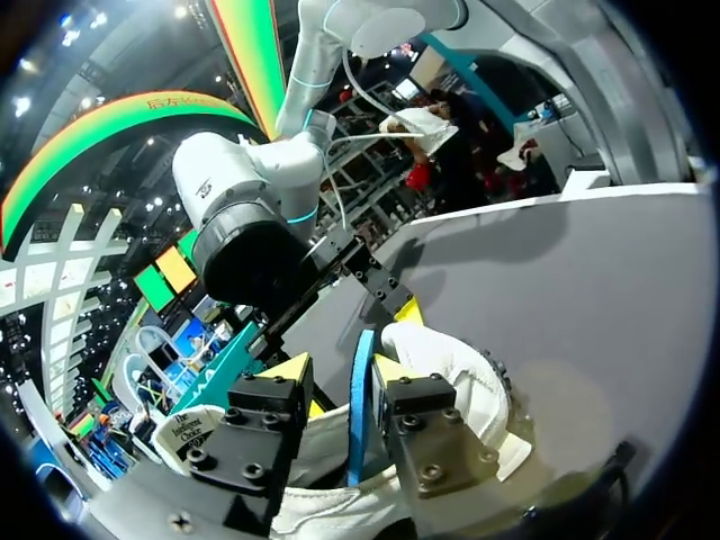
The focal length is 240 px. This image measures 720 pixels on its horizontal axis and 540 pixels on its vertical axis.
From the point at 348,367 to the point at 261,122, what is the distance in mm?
6052

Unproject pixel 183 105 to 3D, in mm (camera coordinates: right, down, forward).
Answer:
(-3174, -3097, 2812)

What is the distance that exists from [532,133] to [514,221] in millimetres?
826

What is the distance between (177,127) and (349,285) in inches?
198.65

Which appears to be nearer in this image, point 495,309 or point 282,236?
point 282,236

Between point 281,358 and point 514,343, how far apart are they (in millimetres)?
207

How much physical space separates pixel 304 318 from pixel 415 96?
4570 mm

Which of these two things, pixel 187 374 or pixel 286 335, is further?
pixel 187 374

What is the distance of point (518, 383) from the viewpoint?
0.140 metres

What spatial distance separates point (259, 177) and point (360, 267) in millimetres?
138

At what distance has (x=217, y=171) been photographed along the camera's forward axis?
0.645 ft

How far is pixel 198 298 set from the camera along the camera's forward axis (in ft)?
17.261

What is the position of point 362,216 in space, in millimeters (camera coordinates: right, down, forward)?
(103, -520, 2308)

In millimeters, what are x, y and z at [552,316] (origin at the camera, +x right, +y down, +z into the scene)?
(182, 43, 156)

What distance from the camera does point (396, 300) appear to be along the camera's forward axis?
6.25 inches

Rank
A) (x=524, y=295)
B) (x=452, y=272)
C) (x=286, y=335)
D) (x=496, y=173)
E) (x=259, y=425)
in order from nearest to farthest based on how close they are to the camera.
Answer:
(x=259, y=425) < (x=524, y=295) < (x=452, y=272) < (x=286, y=335) < (x=496, y=173)

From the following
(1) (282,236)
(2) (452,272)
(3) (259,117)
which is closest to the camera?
(1) (282,236)

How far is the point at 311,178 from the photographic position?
1.035ft

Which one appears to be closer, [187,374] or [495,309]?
[495,309]

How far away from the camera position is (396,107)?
2.116 m

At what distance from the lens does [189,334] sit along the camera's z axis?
14.521 ft

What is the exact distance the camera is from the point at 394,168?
229.1cm

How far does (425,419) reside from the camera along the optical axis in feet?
0.217
